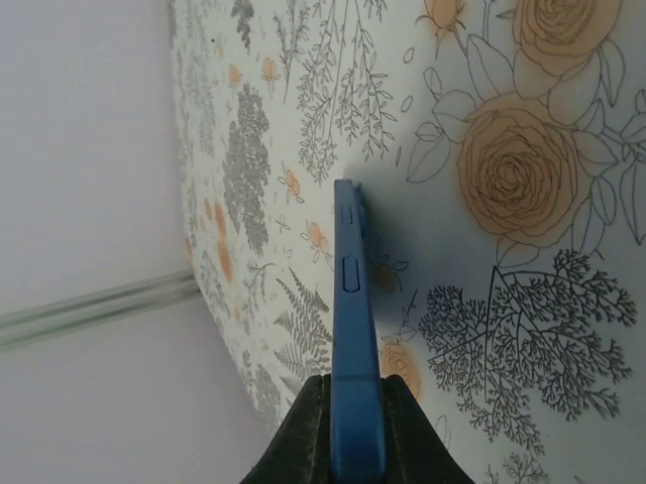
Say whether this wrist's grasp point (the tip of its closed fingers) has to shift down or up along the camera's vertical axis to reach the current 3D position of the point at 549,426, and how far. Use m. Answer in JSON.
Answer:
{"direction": "down", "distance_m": 0.020}

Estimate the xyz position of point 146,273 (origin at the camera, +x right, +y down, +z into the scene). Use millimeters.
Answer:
(-230, 42, 584)

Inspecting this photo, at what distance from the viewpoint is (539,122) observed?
0.350ft

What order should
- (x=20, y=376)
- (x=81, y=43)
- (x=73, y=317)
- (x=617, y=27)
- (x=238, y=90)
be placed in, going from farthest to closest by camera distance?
(x=73, y=317) → (x=20, y=376) → (x=81, y=43) → (x=238, y=90) → (x=617, y=27)

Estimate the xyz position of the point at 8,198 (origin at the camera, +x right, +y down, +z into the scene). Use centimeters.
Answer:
(-30.8, -4.3, 44.3)

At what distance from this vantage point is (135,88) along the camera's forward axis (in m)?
0.437

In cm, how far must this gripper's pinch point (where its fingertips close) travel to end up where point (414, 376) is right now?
9.2

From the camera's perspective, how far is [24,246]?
481 mm

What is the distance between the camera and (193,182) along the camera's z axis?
1.481 ft

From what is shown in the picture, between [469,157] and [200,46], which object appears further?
[200,46]

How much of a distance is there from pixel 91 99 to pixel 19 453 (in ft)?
1.137

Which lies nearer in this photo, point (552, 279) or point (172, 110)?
point (552, 279)

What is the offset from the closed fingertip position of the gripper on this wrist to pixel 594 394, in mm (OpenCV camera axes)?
(63, 6, 14)

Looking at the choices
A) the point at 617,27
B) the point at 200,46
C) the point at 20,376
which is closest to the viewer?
the point at 617,27

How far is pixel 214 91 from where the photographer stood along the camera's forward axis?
1.072 ft

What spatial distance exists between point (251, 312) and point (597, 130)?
0.311 m

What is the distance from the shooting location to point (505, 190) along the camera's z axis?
12.0 cm

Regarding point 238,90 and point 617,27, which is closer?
point 617,27

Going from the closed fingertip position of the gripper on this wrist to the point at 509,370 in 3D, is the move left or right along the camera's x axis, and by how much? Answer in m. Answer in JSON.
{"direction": "right", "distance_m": 0.051}

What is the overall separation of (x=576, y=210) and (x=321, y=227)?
5.36 inches

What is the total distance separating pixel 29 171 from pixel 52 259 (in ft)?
0.375

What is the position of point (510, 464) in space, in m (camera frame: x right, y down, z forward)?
(0.062, 0.074, 0.141)

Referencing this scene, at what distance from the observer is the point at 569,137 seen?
100 millimetres

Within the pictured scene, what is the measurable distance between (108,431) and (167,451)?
0.065 m

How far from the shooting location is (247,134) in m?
0.288

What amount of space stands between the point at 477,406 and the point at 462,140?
0.299 ft

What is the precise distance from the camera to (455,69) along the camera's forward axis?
12.6 centimetres
